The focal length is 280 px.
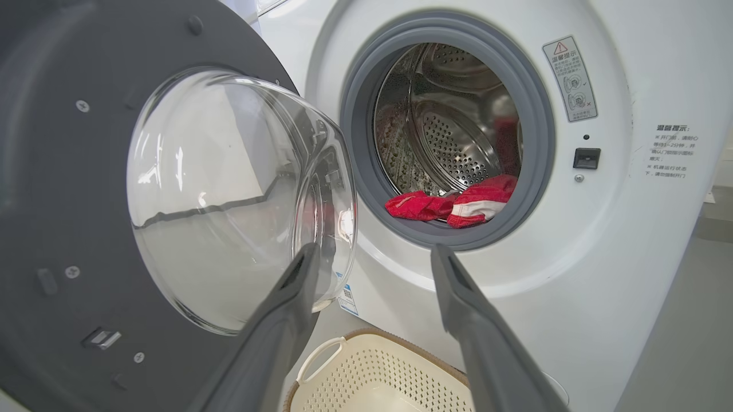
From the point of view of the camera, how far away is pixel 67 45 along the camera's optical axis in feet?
0.48

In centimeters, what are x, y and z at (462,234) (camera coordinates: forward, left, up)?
(42.5, -15.1, -4.4)

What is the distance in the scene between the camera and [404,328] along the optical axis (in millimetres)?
594

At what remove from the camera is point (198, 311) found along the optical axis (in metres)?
0.23

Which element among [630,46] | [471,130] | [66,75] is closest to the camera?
[66,75]

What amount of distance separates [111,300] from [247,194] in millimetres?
122

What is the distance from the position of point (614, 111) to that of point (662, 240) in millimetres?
135

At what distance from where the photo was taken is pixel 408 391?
0.51 m

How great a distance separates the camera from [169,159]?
202mm

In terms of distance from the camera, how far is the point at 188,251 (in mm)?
215

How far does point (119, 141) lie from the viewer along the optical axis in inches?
6.87

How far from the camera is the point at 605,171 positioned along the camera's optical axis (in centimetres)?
27.8

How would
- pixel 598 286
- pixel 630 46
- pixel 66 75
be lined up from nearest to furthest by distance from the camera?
pixel 66 75, pixel 630 46, pixel 598 286

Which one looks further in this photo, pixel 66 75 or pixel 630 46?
pixel 630 46

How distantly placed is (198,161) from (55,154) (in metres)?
0.08

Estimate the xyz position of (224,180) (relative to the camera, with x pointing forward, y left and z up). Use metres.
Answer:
(0.237, 0.120, 0.022)

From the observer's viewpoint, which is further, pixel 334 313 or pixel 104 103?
pixel 334 313

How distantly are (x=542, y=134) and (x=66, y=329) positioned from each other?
422 mm

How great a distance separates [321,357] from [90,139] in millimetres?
524

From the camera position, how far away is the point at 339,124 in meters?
0.49

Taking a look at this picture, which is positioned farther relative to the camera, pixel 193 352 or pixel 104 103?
pixel 193 352

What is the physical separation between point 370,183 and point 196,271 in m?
0.35

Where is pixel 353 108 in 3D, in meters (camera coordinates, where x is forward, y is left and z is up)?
(0.460, 0.018, 0.162)
